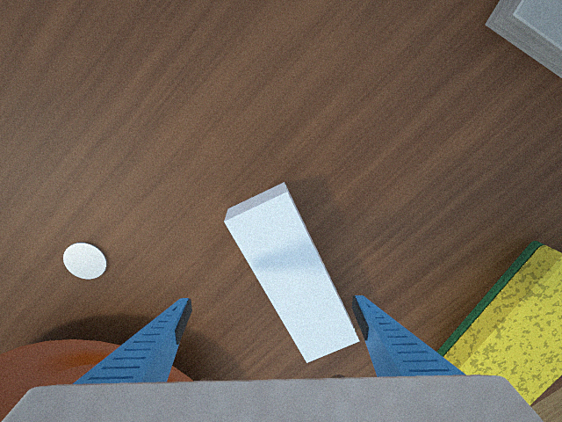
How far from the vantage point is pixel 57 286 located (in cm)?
19.6

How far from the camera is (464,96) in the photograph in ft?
0.562

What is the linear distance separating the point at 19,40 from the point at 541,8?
0.252 metres

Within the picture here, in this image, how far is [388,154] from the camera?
0.591 ft

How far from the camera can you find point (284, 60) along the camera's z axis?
16.0 cm

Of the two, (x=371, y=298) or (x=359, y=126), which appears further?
(x=371, y=298)

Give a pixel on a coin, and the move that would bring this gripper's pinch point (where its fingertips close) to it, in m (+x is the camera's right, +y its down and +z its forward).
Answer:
[85,260], offset (-0.119, -0.014, 0.043)

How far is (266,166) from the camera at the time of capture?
0.178 meters

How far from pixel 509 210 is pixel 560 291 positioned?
0.059 metres

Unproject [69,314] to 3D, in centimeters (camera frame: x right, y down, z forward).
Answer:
(-14.3, 7.0, 20.4)

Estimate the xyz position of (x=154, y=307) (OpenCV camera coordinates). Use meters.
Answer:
(-0.087, 0.066, 0.206)

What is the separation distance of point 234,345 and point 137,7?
0.704 ft

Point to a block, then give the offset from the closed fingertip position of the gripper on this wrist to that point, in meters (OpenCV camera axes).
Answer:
(291, 272), offset (0.011, -0.009, 0.032)

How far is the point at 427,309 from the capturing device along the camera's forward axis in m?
0.220

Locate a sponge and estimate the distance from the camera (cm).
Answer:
[515,326], 19.9 cm

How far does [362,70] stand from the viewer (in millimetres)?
164

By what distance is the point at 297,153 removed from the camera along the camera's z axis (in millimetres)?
177

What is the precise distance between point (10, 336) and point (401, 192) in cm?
28.0

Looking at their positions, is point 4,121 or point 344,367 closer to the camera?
point 4,121
